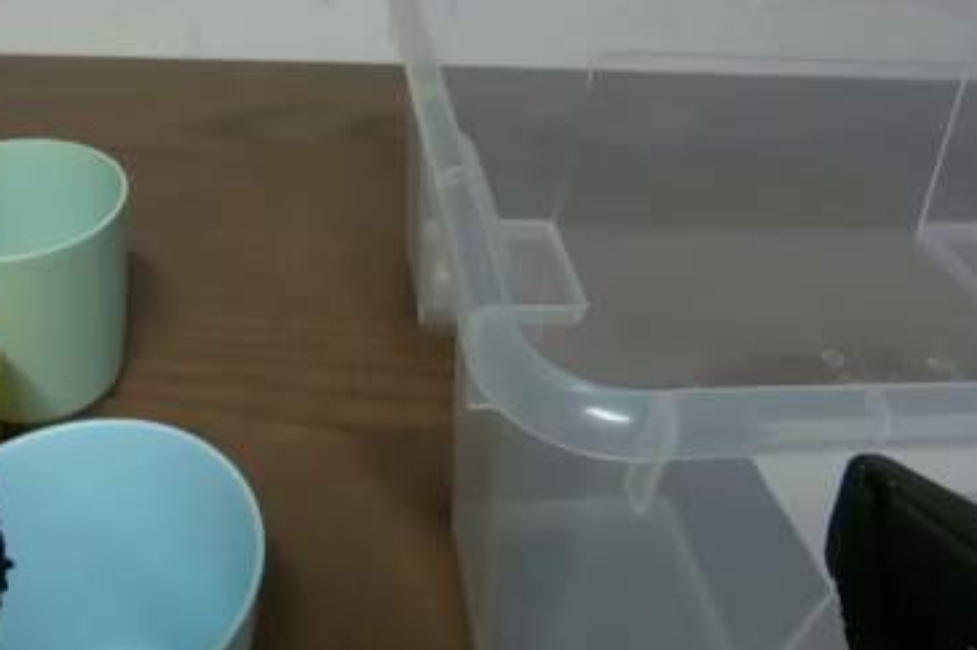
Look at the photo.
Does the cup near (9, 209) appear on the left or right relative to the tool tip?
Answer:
left
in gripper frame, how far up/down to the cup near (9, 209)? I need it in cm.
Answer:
7.4 down
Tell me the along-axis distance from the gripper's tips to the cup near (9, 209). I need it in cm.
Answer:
21.9
